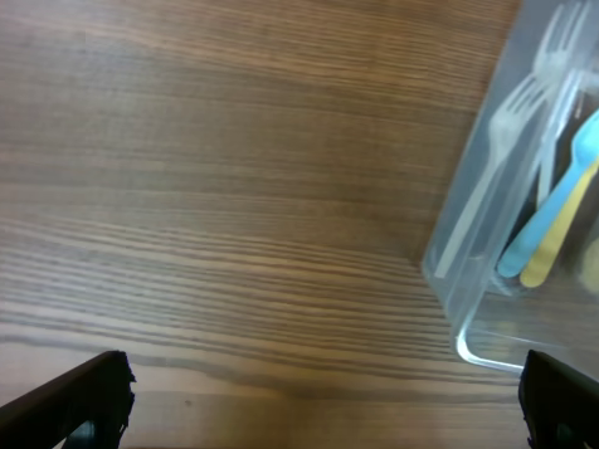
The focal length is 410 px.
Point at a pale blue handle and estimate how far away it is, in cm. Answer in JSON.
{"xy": [524, 245], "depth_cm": 33.8}
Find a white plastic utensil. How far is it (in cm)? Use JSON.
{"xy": [512, 115], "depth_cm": 30.5}
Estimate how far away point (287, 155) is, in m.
0.30
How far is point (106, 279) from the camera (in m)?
0.31
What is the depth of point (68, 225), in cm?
29.7
